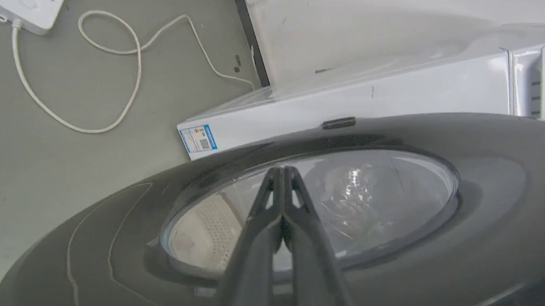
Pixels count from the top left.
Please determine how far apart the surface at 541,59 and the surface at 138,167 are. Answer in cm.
approx 89.7cm
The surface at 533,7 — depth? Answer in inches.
26.5in from the camera.
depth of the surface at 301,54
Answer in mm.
The camera is 1053mm from the surface at 301,54.
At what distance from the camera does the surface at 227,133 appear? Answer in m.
Somewhere near 0.643m.
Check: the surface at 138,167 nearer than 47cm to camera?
no
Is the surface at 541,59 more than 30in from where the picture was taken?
no
